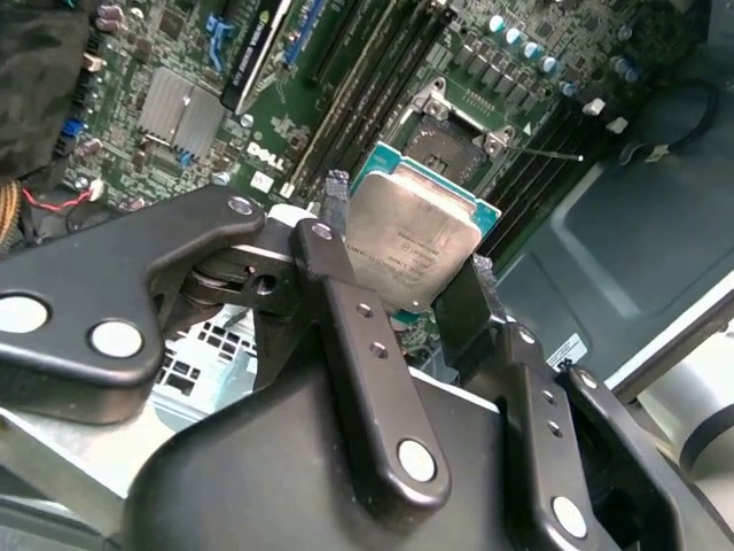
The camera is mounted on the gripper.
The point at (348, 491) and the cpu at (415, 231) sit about 9.1 centimeters from each other.
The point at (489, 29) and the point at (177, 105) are 19.4 centimeters apart.
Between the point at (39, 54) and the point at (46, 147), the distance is 6.9 centimeters.
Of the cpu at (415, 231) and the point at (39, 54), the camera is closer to the cpu at (415, 231).
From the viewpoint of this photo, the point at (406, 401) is 7.0 centimeters away.
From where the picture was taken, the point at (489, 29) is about 26.3 centimeters away.
